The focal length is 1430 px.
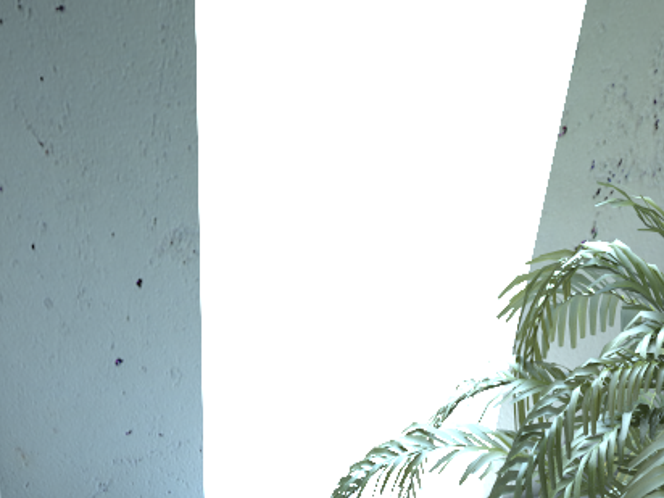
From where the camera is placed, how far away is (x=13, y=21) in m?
2.16

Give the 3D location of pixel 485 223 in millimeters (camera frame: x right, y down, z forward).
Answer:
(329, -54, 3066)

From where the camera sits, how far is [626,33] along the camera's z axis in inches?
98.2

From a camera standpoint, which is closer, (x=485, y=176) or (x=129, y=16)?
(x=129, y=16)

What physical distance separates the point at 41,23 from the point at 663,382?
3.54 feet

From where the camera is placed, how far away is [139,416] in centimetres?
285

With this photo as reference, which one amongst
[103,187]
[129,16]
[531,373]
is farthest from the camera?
[103,187]

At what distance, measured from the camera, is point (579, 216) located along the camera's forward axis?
110 inches

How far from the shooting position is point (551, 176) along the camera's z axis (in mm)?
2688

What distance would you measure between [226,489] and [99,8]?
1.67 m

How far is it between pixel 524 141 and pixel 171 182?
731 millimetres

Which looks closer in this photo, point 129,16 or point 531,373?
point 531,373

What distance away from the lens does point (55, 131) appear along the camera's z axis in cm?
232

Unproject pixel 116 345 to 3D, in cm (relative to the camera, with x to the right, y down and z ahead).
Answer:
(-41, 18, 269)

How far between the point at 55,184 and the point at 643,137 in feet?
3.57

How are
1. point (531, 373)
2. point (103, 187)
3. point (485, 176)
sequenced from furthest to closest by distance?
1. point (485, 176)
2. point (103, 187)
3. point (531, 373)

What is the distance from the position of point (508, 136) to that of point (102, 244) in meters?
0.86

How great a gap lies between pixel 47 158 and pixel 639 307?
1021 mm

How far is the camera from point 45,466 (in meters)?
2.88

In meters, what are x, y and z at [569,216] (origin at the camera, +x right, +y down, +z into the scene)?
(0.46, -0.06, 2.78)

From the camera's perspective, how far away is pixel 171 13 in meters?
2.23

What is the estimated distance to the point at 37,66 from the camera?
2228 millimetres
